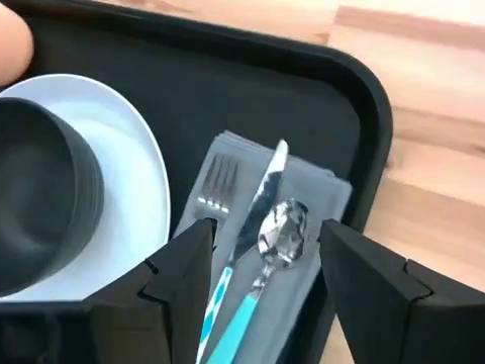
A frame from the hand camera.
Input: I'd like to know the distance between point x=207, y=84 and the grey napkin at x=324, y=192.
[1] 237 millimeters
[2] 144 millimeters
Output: 2
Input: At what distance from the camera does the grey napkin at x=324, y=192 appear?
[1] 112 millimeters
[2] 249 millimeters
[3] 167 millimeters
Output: 2
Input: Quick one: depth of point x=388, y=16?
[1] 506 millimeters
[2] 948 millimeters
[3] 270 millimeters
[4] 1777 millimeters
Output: 3
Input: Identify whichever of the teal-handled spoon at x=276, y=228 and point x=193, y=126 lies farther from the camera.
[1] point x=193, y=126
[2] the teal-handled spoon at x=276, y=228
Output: 1
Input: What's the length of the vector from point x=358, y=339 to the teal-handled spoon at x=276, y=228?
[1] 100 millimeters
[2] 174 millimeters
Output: 2
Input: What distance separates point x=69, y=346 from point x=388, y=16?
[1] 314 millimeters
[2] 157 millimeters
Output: 1
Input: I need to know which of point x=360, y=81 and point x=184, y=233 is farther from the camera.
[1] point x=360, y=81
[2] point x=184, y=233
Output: 1
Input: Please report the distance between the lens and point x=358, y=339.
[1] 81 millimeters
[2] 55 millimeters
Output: 1
